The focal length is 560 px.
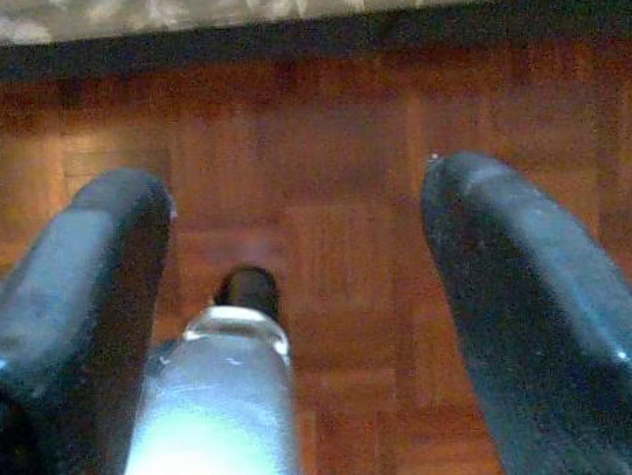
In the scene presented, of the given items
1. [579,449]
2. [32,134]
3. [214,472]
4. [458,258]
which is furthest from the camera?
[32,134]

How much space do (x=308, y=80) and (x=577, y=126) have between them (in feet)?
1.101

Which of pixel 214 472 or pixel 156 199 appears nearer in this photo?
pixel 156 199

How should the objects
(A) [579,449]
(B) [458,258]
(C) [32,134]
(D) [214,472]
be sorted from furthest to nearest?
(C) [32,134] → (D) [214,472] → (B) [458,258] → (A) [579,449]

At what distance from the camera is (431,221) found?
98 mm

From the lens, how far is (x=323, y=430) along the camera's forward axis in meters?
0.713

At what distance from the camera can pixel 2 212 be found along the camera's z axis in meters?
0.649

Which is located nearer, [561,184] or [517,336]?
[517,336]

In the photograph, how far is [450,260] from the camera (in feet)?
0.293

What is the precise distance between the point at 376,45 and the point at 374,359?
37.5 centimetres

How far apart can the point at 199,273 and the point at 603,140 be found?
526 millimetres

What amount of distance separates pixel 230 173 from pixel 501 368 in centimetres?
59.9

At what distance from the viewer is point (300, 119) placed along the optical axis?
651 mm

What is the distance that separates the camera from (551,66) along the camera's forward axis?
0.679 m

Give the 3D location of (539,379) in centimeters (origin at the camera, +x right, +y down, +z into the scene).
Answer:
(2.6, 1.7, 6.6)

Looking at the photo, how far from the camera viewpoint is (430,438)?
0.733 m

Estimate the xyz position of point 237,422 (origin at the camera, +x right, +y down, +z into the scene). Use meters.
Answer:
(-0.025, 0.060, 0.176)

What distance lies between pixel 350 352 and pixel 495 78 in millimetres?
376

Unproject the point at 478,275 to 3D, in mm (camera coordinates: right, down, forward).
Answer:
(23, 5, 79)

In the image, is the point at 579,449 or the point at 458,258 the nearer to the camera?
the point at 579,449

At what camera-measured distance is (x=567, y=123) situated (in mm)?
694

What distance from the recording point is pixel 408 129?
2.199ft
